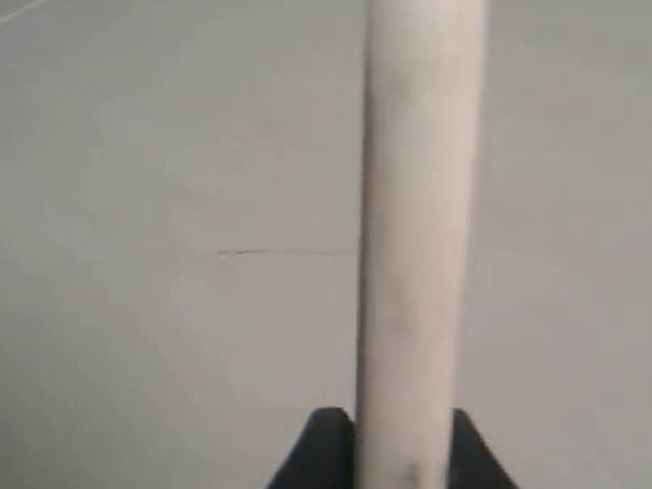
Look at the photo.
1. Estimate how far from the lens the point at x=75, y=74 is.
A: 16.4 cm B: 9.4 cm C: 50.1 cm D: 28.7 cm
C
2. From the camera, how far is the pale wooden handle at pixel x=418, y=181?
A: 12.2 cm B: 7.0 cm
B
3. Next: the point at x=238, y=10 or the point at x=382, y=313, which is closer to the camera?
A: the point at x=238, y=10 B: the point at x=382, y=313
B
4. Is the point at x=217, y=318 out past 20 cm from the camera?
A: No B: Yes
B
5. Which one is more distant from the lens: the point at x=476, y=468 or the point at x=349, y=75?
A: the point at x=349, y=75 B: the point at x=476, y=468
A
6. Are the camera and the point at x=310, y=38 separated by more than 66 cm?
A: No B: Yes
A
